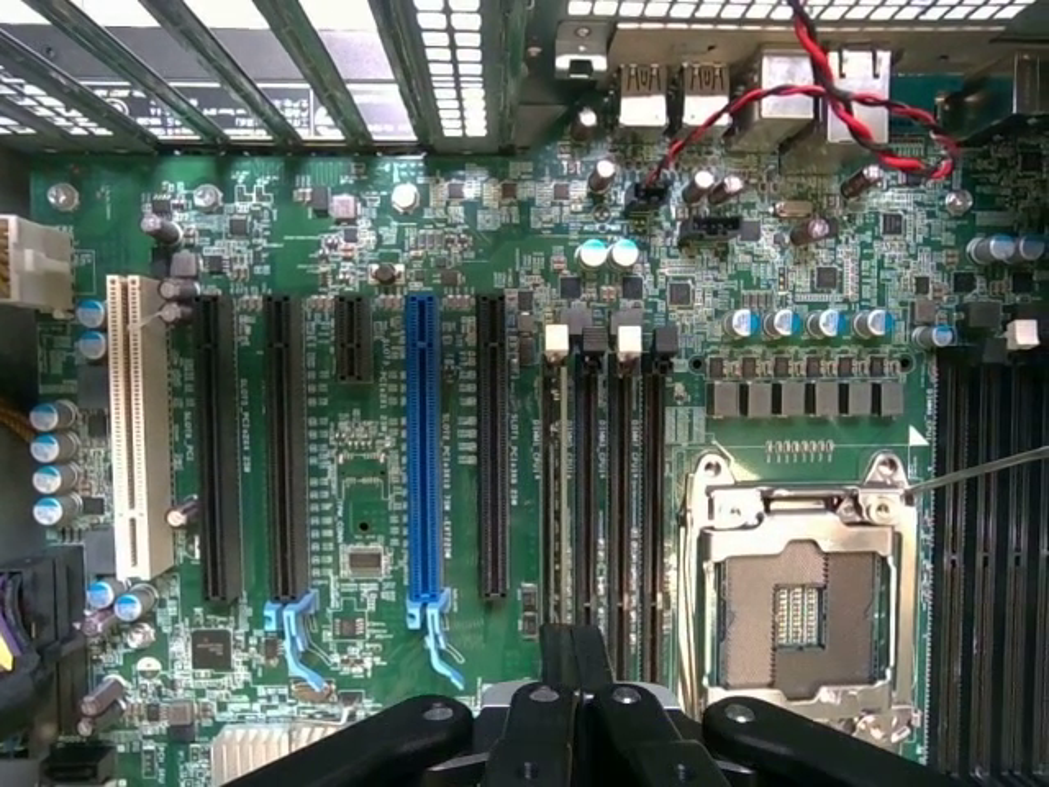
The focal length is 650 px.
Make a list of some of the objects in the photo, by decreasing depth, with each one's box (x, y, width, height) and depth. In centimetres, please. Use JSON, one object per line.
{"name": "cylindrical capacitor", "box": [965, 234, 51, 32], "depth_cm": 19.3}
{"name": "cylindrical capacitor", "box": [852, 308, 40, 31], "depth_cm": 19.3}
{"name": "cylindrical capacitor", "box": [805, 310, 36, 29], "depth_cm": 19.3}
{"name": "cylindrical capacitor", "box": [80, 676, 46, 40], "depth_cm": 19.3}
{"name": "black expansion slot", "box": [475, 295, 35, 305], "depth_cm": 19.2}
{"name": "blue expansion slot", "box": [405, 293, 59, 396], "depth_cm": 19.0}
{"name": "black expansion slot", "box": [334, 295, 40, 87], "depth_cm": 19.0}
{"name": "black memory slot", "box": [192, 295, 51, 308], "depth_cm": 19.0}
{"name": "cylindrical capacitor", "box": [113, 584, 44, 39], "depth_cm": 18.8}
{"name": "black expansion slot", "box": [264, 295, 44, 307], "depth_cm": 18.8}
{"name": "cylindrical capacitor", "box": [839, 164, 44, 36], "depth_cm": 18.7}
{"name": "cylindrical capacitor", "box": [708, 175, 38, 30], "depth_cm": 18.6}
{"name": "cylindrical capacitor", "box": [33, 494, 49, 32], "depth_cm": 18.5}
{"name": "cylindrical capacitor", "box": [682, 171, 34, 34], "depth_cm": 18.5}
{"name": "cylindrical capacitor", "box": [587, 157, 31, 38], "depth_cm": 18.5}
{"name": "cylindrical capacitor", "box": [30, 400, 49, 33], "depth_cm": 18.5}
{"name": "cylindrical capacitor", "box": [31, 464, 51, 31], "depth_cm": 18.5}
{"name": "cylindrical capacitor", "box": [75, 298, 32, 32], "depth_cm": 18.5}
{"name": "cylindrical capacitor", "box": [30, 431, 50, 33], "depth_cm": 18.4}
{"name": "white expansion slot", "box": [107, 275, 67, 305], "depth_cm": 18.0}

